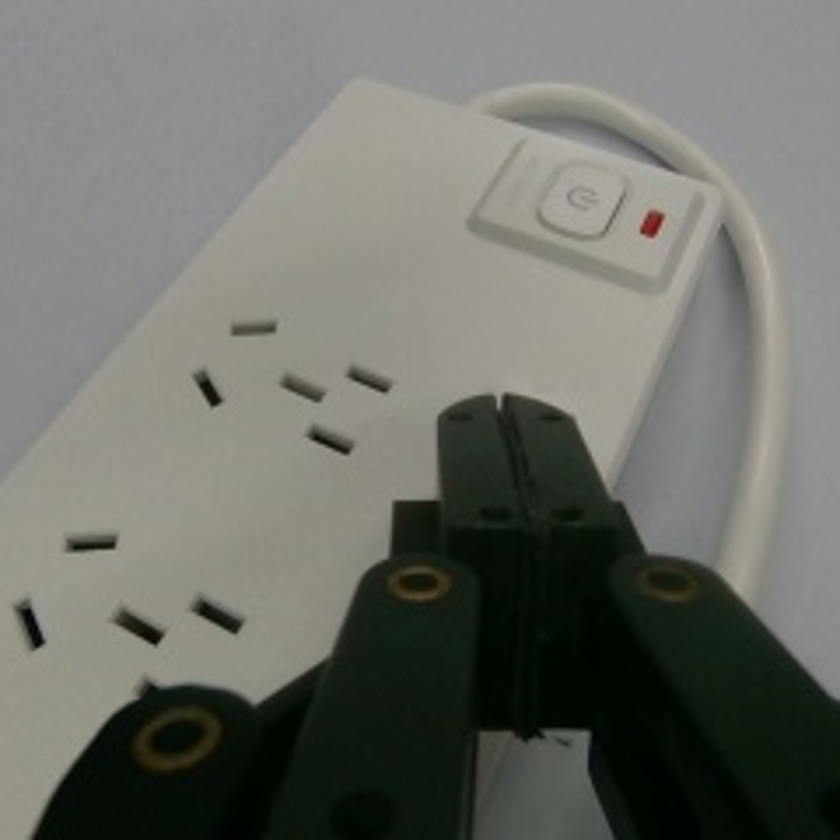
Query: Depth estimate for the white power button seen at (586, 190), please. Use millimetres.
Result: Approximately 145mm.
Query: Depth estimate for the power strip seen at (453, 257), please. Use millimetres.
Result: Approximately 141mm.
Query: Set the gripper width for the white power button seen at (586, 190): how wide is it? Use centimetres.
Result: Approximately 1.4cm.
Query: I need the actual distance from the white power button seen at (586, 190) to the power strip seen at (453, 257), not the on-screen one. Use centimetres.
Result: Approximately 2.9cm.
